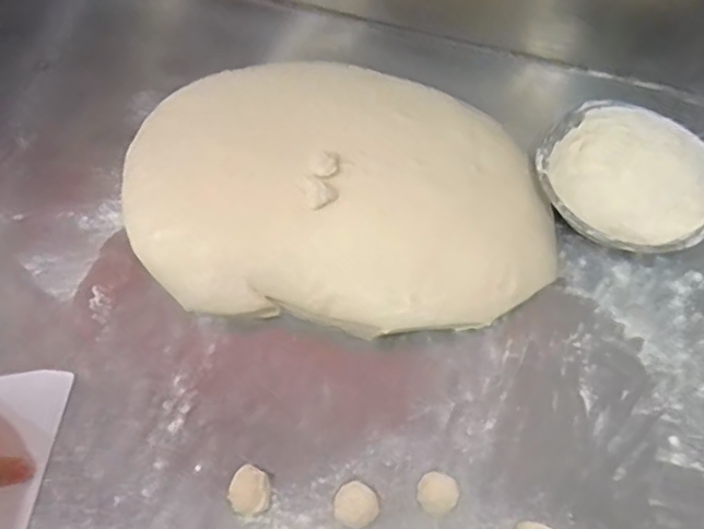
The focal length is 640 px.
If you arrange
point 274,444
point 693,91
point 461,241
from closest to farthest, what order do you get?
point 274,444 → point 461,241 → point 693,91

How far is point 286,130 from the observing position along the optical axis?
24.60 inches

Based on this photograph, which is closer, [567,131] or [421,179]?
[421,179]

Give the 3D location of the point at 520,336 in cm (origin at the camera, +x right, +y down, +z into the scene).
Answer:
(15.6, 6.6, 59.2)

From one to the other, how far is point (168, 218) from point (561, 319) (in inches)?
14.89

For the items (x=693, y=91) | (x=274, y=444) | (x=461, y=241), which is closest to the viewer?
(x=274, y=444)

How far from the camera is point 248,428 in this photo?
1.756 feet

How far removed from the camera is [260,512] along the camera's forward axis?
50.1 centimetres

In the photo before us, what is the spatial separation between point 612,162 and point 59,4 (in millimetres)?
753

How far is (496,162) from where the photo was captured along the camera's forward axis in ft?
2.088

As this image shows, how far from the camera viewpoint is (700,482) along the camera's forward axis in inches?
21.33

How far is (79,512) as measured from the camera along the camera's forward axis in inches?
19.49

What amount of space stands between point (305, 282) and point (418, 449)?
0.170 metres

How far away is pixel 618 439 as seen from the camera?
0.553 m

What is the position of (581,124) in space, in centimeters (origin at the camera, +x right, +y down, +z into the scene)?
(24.4, -15.0, 68.5)

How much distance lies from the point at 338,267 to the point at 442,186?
0.439 ft

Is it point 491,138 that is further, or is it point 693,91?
point 693,91

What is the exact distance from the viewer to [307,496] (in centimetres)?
51.1

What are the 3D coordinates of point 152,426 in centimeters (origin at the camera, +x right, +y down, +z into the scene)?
(-16.5, 13.4, 53.1)

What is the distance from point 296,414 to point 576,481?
239mm

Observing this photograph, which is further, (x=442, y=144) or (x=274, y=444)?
(x=442, y=144)

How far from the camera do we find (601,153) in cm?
67.7

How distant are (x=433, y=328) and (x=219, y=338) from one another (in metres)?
0.191
